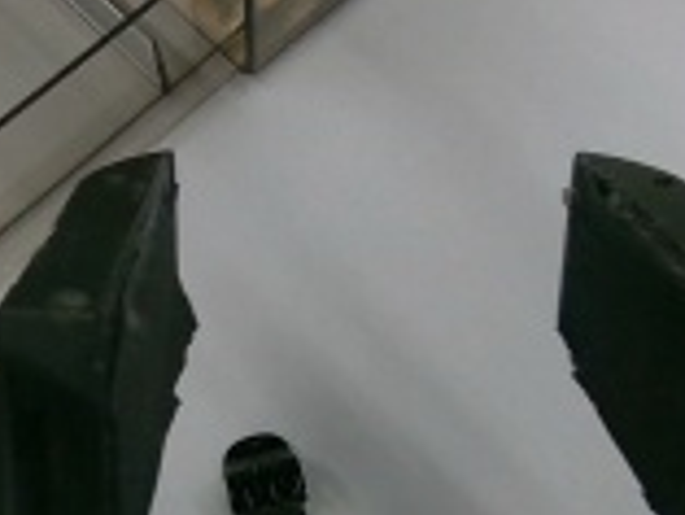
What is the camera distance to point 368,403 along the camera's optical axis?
0.150m

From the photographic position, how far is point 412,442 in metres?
0.148

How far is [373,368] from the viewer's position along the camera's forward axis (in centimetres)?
15.1

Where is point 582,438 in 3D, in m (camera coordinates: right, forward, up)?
(0.037, 0.150, -0.027)

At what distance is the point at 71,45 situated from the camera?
0.166 m

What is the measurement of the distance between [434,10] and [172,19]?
0.174 feet

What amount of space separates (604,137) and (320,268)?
0.056 m

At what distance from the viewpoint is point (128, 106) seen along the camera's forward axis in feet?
0.508

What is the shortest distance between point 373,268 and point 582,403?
39mm

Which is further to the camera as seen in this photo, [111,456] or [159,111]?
[159,111]

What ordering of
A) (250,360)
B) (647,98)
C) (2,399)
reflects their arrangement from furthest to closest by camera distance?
1. (647,98)
2. (250,360)
3. (2,399)

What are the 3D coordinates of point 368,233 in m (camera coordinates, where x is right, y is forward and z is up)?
(0.004, 0.159, 0.004)

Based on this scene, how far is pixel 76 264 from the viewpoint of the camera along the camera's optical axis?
0.258 ft

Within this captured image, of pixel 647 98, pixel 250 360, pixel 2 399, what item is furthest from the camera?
pixel 647 98

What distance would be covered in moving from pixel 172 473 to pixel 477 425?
0.047 meters

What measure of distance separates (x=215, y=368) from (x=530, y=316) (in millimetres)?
51

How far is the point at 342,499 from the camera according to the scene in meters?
0.145

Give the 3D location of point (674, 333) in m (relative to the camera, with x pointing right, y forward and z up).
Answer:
(0.028, 0.081, -0.006)

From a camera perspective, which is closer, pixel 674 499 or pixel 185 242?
pixel 674 499

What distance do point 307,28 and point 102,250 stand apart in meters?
0.098

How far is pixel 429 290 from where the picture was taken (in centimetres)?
15.6

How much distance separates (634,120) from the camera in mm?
169

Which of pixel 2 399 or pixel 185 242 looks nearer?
pixel 2 399
